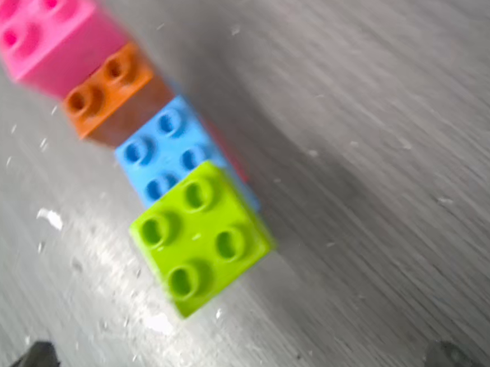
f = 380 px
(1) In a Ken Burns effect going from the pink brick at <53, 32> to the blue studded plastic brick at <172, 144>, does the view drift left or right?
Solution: right
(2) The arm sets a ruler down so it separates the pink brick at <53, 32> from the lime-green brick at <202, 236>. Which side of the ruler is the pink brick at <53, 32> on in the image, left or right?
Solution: left
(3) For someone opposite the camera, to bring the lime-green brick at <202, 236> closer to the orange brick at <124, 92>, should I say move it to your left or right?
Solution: right
